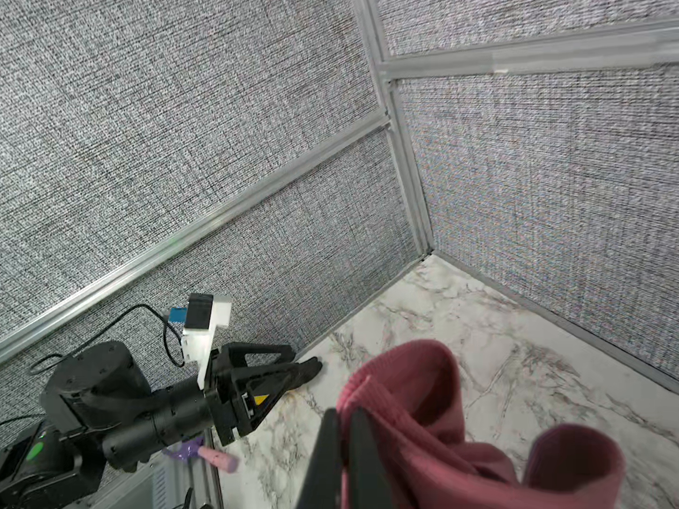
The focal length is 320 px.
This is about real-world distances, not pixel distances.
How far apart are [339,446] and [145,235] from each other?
2.157ft

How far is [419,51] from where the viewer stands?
58.6cm

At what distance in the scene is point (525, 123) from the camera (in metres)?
0.49

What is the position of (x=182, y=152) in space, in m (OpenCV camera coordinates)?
(-0.289, -0.178, 0.592)

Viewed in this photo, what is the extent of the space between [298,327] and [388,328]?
9.73 inches

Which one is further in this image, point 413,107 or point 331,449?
point 413,107

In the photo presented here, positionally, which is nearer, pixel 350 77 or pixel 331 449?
pixel 331 449

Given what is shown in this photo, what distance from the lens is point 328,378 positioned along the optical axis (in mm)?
730

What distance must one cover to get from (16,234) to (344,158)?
60.6 cm

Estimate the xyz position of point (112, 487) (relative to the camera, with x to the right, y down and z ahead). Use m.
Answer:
(-0.509, 0.491, 0.742)

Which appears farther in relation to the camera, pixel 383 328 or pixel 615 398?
pixel 383 328

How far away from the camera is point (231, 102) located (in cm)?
59.7

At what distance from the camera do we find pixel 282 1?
0.57 m

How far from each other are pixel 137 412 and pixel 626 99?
635mm

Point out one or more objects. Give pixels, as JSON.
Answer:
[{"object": "cloth", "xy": [449, 465]}]

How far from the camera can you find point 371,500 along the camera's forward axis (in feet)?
0.21

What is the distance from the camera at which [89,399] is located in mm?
290

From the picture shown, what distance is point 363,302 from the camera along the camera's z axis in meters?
0.94
